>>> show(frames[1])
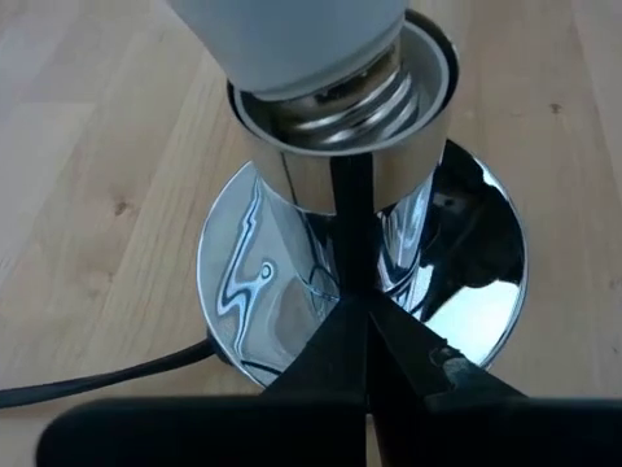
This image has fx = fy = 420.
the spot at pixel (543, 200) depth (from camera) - 0.14 metres
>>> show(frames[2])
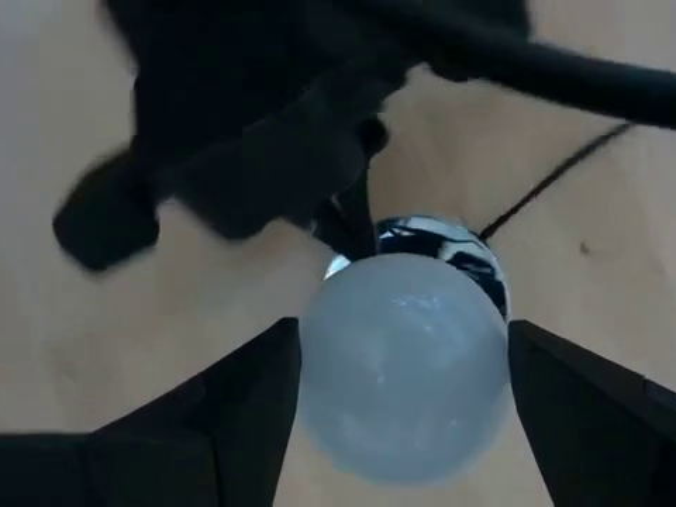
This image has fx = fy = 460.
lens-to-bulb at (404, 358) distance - 0.11 metres
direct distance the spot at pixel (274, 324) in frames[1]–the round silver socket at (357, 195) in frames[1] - 0.06 metres
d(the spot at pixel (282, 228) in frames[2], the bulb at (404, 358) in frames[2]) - 0.15 metres
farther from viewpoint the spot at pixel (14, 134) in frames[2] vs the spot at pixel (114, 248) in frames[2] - The spot at pixel (14, 134) in frames[2]
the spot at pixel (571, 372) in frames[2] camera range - 0.08 metres
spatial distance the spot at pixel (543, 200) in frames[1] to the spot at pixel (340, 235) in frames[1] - 0.09 metres
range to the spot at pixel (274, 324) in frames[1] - 0.13 metres
